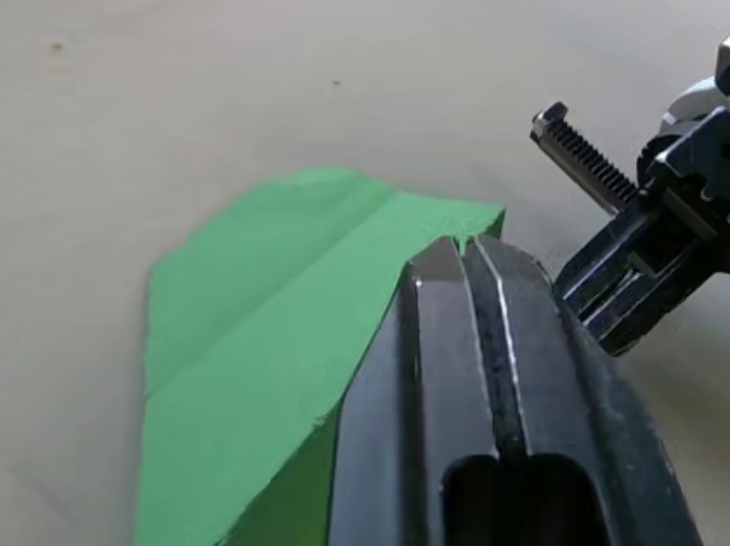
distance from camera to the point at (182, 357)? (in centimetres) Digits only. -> 17.3
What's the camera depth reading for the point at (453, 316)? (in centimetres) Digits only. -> 7.1
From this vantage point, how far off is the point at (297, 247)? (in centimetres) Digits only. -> 20.2
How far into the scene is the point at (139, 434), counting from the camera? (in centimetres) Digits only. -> 16.4
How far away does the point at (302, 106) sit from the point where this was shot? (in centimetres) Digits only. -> 26.6
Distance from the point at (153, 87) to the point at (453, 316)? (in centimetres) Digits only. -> 20.8
